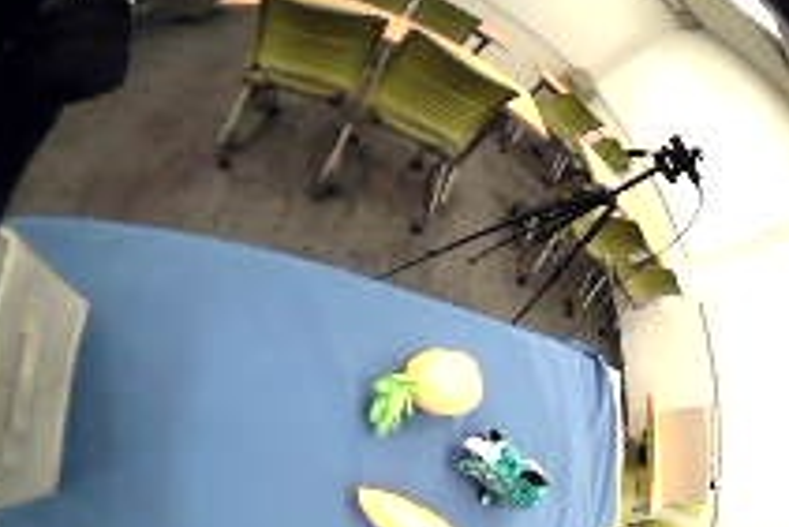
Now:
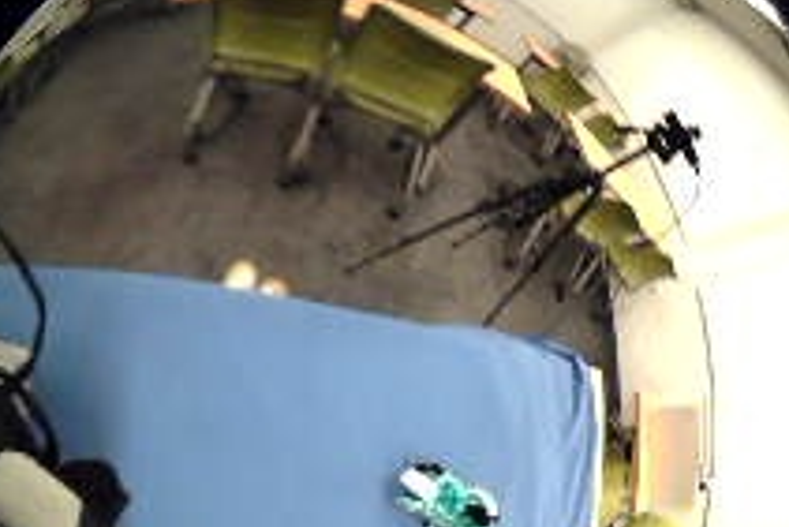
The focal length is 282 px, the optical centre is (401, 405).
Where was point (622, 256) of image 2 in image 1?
[628, 273]
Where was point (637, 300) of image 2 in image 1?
[643, 316]
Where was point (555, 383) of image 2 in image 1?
[582, 376]
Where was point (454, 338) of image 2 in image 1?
[500, 327]
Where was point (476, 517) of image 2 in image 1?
[533, 481]
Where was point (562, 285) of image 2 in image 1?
[572, 302]
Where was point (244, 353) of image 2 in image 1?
[330, 319]
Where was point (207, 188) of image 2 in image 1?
[239, 193]
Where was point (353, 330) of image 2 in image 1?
[421, 311]
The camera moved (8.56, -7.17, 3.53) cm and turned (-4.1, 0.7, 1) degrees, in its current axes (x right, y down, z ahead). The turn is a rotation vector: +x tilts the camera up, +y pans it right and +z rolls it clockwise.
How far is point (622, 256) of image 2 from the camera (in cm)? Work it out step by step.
Match in image 1: (628, 273)
Lens distortion: too large to triangulate
Estimated depth: about 151.6 cm
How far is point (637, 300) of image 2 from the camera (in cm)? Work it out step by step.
Match in image 1: (643, 316)
Lens distortion: too large to triangulate
Estimated depth: about 201.1 cm
